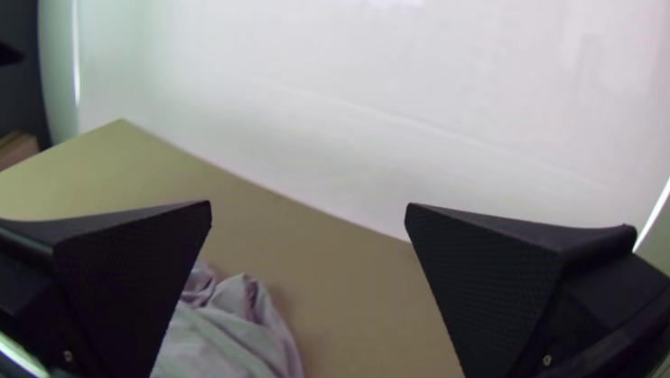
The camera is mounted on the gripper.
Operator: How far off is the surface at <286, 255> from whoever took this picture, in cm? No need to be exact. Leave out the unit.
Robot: 53
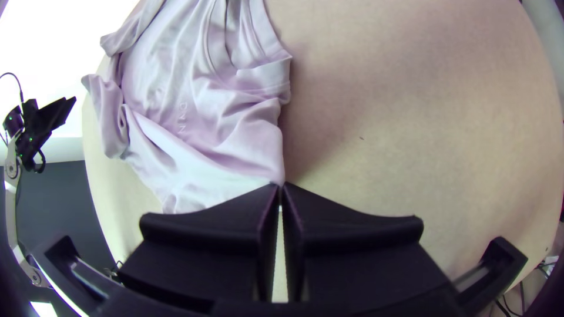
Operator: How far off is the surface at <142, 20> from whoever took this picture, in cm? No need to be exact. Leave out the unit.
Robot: 25
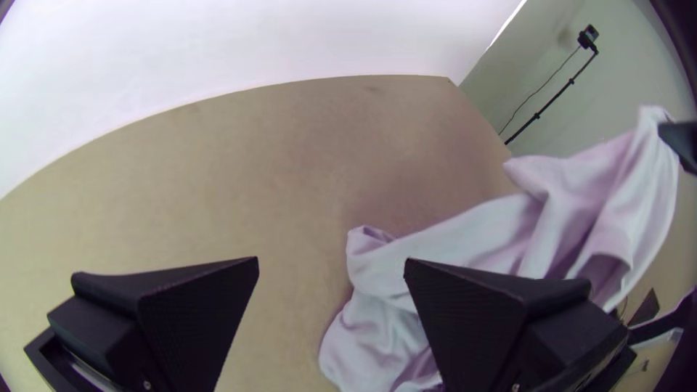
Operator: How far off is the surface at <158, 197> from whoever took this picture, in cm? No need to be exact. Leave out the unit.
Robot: 21
